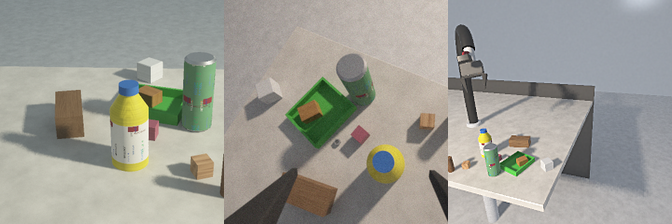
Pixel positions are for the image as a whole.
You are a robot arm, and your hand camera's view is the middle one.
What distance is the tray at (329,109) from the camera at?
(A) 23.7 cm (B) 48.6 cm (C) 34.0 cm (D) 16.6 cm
(B)
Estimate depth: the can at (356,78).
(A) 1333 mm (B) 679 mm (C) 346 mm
(C)
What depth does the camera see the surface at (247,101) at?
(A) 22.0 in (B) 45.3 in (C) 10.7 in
(A)
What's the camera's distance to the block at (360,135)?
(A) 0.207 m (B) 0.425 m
(B)
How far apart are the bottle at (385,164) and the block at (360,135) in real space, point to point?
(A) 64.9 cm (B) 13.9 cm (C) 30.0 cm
(B)
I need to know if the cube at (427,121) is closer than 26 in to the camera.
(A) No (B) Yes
(B)
